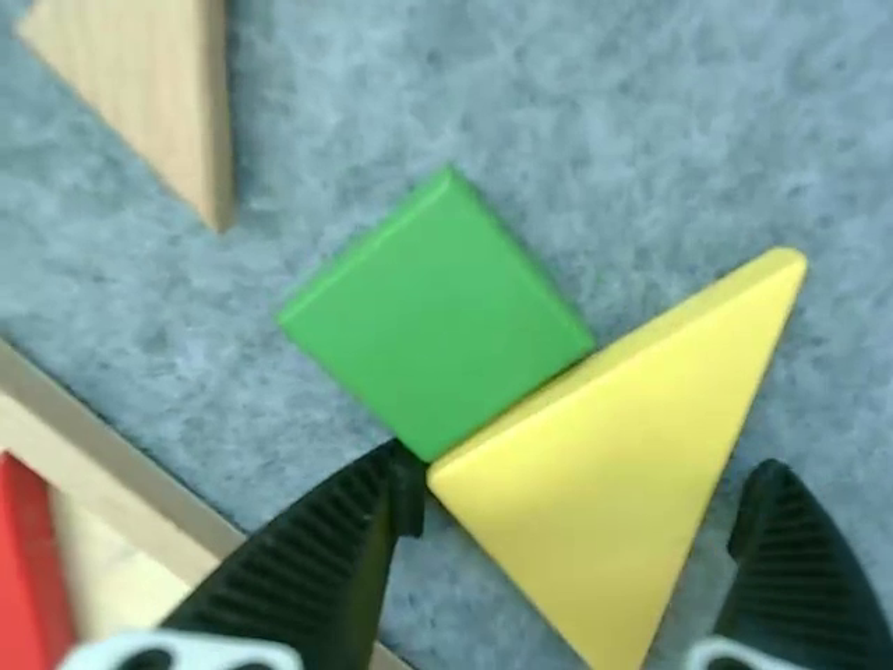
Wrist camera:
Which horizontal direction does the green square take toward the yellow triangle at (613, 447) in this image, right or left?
Right
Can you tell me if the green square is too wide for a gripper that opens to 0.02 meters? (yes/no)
Yes
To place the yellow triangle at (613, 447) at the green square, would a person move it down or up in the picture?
Up
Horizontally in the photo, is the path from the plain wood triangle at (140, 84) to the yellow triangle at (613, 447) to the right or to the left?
Right
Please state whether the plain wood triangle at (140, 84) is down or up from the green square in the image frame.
Up
